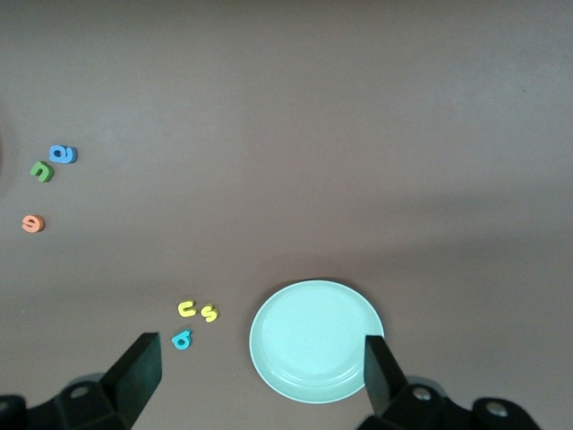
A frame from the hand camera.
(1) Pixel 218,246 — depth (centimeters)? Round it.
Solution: Its depth is about 51 centimetres.
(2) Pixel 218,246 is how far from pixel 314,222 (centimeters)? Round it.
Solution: About 15 centimetres apart.
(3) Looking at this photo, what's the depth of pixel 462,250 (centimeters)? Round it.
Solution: Roughly 50 centimetres from the viewpoint.
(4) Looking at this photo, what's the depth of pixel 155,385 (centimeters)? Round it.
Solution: About 14 centimetres.
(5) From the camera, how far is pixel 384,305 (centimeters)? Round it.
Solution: It's 52 centimetres away.
